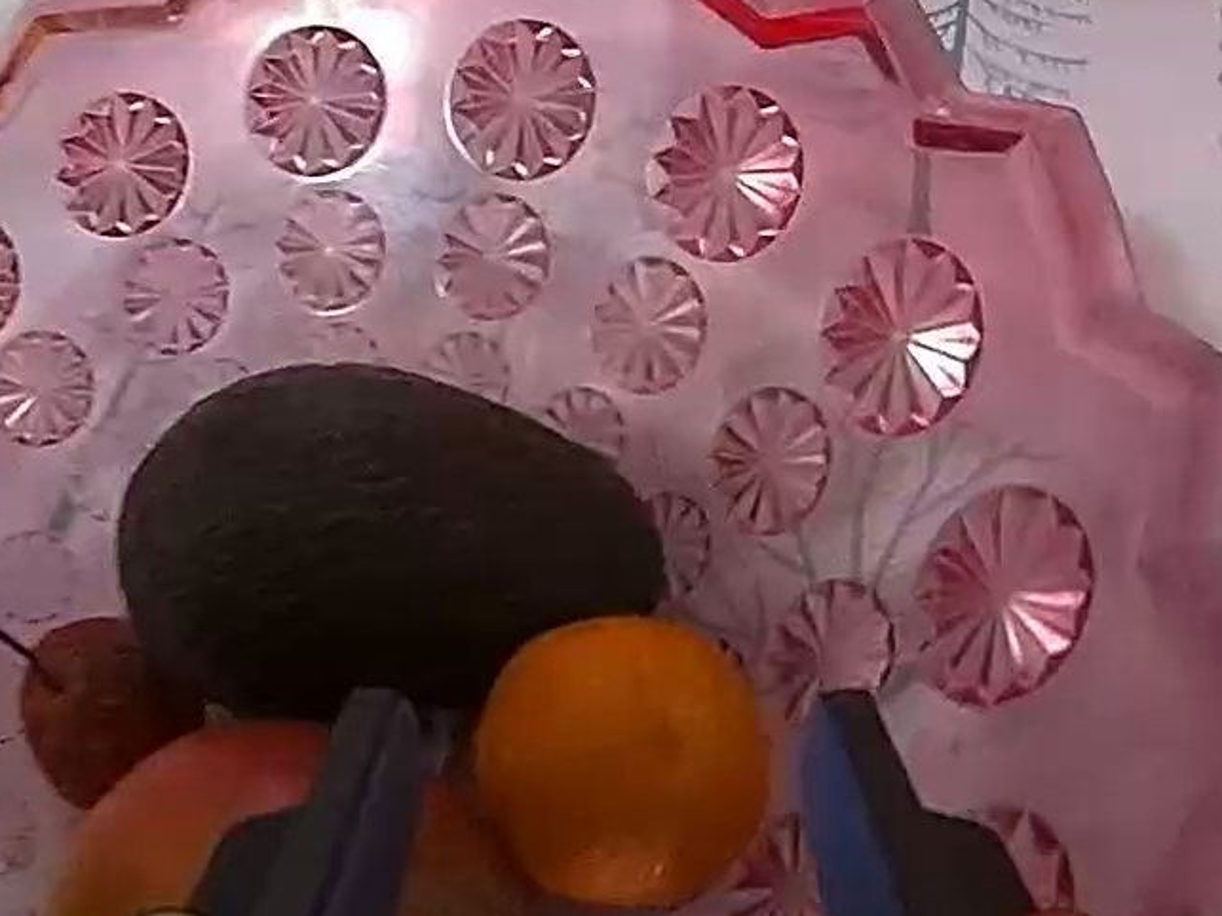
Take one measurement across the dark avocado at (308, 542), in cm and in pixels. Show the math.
Physical size ≈ 8.2 cm
Edges: (118, 555), (653, 520)
Size in pixels = √((653 − 118)² + (555 − 520)²) = 536 px
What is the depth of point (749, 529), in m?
0.18
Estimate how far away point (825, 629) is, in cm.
16.7
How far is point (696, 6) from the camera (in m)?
0.18
